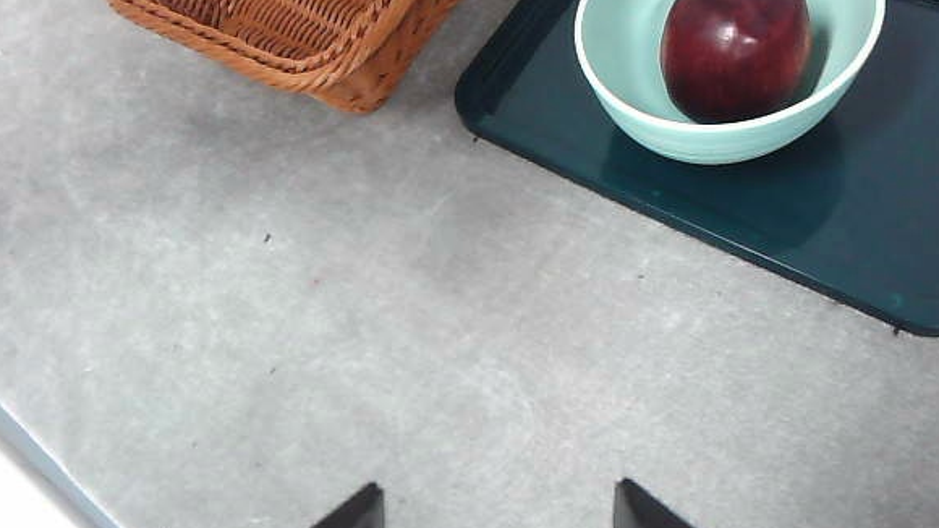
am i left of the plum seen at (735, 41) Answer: yes
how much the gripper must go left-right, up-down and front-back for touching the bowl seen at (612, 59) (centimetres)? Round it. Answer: 5 cm to the right, 7 cm up and 25 cm forward
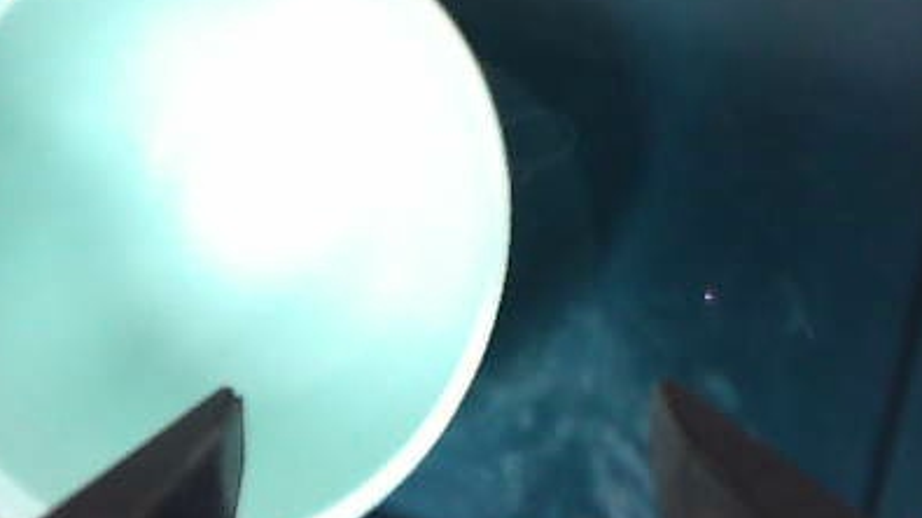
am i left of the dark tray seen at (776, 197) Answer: yes
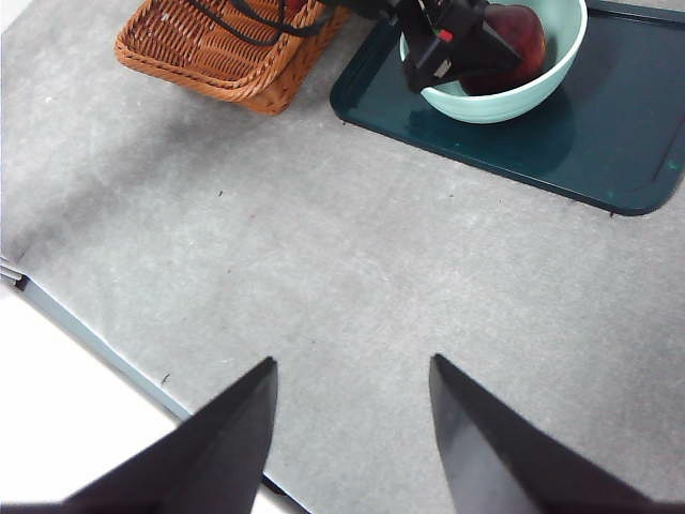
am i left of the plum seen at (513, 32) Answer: yes
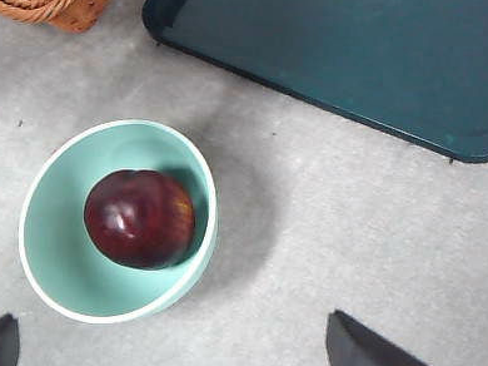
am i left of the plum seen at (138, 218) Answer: no
